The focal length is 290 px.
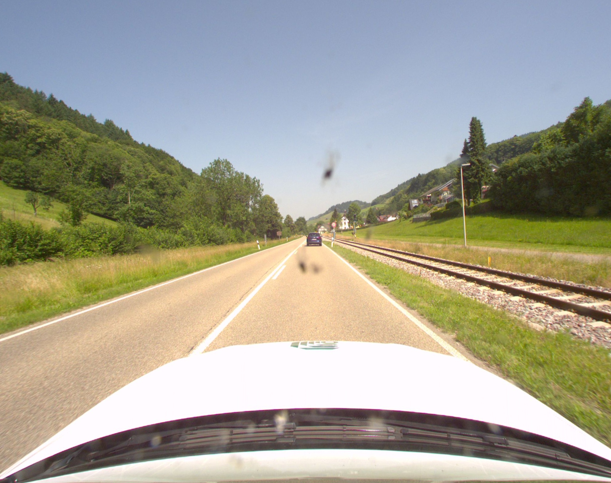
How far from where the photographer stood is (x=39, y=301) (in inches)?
271

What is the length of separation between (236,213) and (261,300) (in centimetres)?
6451

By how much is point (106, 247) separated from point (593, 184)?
51.0m

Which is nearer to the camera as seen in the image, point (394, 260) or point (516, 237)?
point (394, 260)

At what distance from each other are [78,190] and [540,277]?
169 feet

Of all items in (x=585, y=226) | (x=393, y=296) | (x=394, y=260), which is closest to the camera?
(x=393, y=296)

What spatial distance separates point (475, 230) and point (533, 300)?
121ft

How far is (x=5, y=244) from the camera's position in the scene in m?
21.0

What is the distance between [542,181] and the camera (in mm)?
36768

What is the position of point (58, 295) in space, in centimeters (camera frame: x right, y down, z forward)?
(-632, 135, 764)

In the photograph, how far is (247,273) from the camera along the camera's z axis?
1212cm

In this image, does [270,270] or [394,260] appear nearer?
[270,270]

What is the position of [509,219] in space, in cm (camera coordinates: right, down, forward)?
(2899, -318, 4098)

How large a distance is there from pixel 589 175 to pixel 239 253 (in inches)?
1484

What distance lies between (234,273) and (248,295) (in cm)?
490

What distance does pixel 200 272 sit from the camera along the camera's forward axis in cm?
1337

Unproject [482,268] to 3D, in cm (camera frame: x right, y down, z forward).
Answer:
(775, 115, 1276)

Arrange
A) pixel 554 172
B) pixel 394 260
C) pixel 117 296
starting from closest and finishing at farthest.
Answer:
pixel 117 296 → pixel 394 260 → pixel 554 172

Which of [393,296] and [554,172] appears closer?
[393,296]

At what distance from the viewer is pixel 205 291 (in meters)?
8.31

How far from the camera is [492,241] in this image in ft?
99.1

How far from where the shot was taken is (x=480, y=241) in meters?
30.7

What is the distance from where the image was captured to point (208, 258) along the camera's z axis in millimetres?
17796
